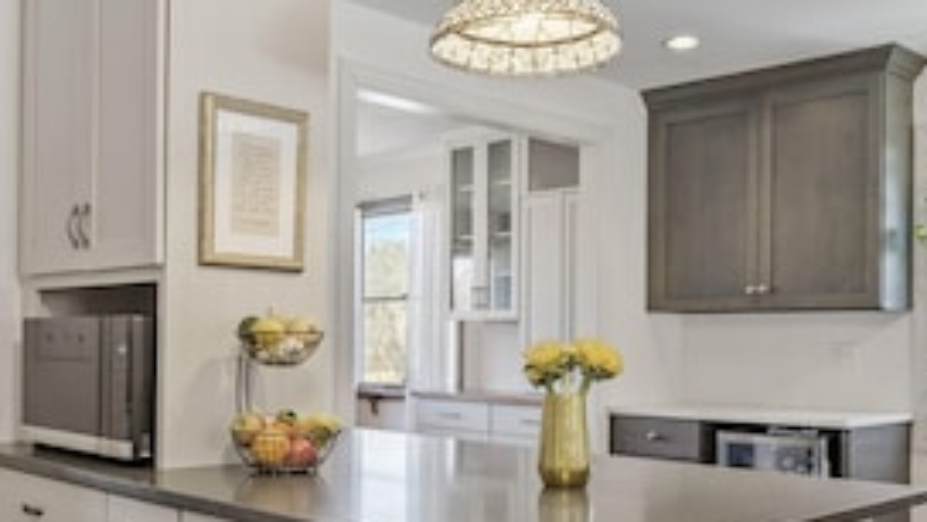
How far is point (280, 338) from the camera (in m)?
2.57
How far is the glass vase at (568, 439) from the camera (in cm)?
214.6
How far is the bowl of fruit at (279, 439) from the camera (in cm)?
238.5
